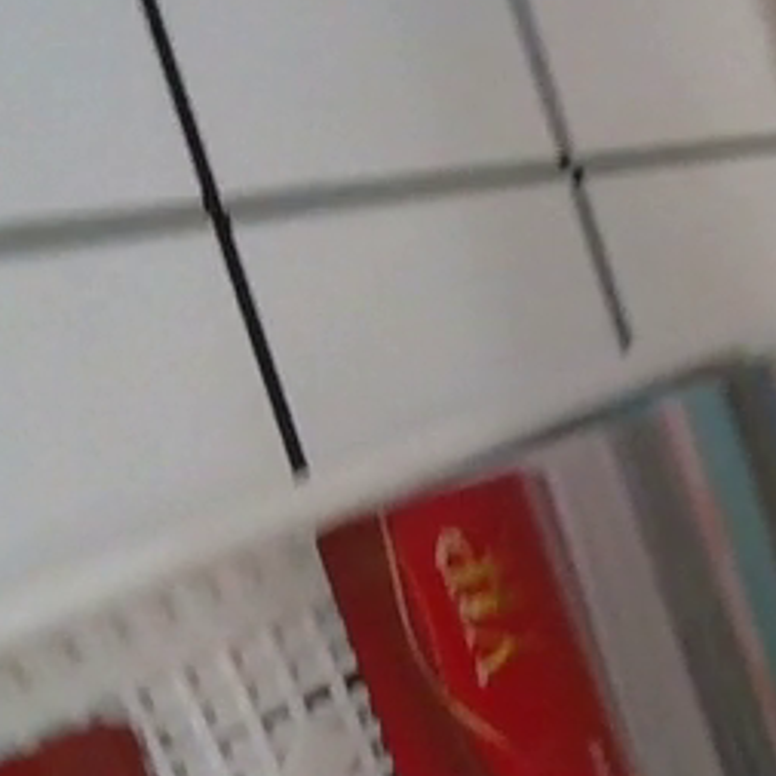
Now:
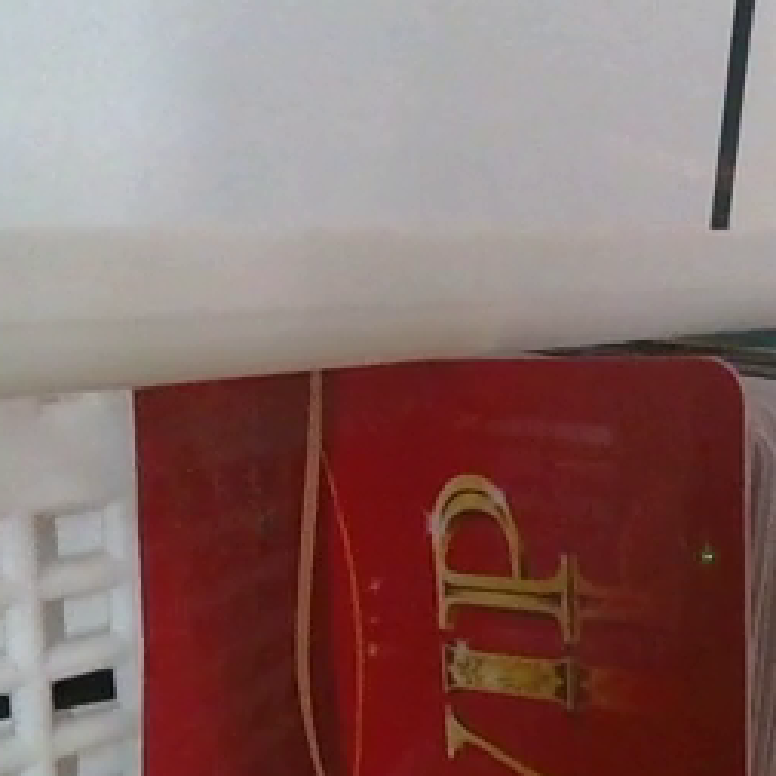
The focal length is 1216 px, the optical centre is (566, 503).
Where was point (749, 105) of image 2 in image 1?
[617, 286]
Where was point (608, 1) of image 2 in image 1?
[524, 277]
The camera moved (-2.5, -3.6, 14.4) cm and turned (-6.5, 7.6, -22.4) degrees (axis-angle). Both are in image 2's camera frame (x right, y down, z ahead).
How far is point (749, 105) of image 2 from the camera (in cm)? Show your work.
Same point in image 1: (617, 286)
Lens distortion: small
Without the rotation = (617, 286) rotated by (6.5, -7.6, 22.4) degrees = (567, 149)
Disparity in x = 567 - 749 = -182 px
Pixels from centre = 567 - 566 = 1 px
Depth = (focal length * move right - pixels from centre * move ahead) / disparity = (1216 * (-2.5) - 1 * 14.4) / (-182) = (-3040 - 14.4) / (-182) = -3054.4 / (-182) = 16.8 cm
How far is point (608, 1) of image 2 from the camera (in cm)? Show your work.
Same point in image 1: (524, 277)
Lens distortion: small
Without the rotation = (524, 277) rotated by (6.5, -7.6, 22.4) degrees = (482, 101)
Disparity in x = 482 - 608 = -126 px
Pixels from centre = 482 - 566 = -84 px
Depth = (focal length * move right - pixels from centre * move ahead) / disparity = (1216 * (-2.5) - (-84) * 14.4) / (-126) = (-3040 - (-1209.6)) / (-126) = -1830.4 / (-126) = 14.5 cm
